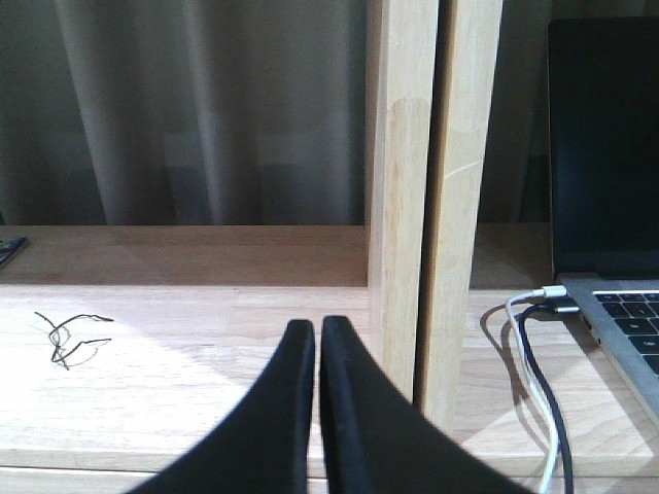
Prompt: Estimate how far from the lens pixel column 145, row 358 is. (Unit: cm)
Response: 37.5

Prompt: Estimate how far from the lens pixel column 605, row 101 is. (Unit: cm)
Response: 43.7

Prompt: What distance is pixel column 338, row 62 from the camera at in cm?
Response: 56.4

